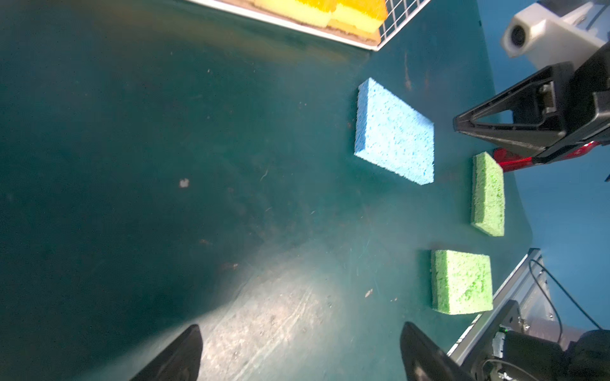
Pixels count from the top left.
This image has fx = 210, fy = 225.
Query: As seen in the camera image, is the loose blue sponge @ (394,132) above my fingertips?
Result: yes
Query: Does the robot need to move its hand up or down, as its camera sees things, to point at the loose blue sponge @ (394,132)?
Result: up
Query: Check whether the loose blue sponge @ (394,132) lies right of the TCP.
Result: yes
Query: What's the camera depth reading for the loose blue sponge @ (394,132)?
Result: 9.2 inches
